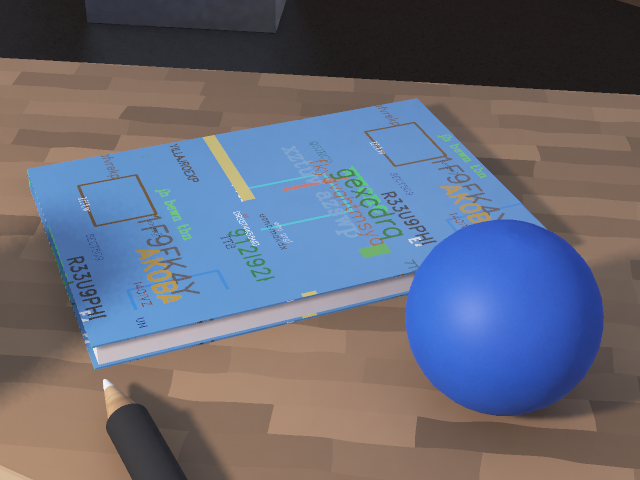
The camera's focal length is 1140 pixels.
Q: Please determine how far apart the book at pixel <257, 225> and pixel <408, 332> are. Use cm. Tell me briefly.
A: Around 12 cm, point to point.
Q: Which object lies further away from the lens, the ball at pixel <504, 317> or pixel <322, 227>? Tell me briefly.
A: Pixel <322, 227> sits farther back.
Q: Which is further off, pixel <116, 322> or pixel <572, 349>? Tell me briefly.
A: Farther: pixel <116, 322>
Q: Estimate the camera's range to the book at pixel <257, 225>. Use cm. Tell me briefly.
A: Roughly 51 cm.
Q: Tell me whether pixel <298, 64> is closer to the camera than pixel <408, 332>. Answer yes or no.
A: no
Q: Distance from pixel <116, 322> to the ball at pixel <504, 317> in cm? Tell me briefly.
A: Around 16 cm.
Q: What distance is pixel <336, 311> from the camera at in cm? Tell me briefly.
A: That's 48 cm.
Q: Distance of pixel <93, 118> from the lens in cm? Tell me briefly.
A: The camera is 61 cm from pixel <93, 118>.
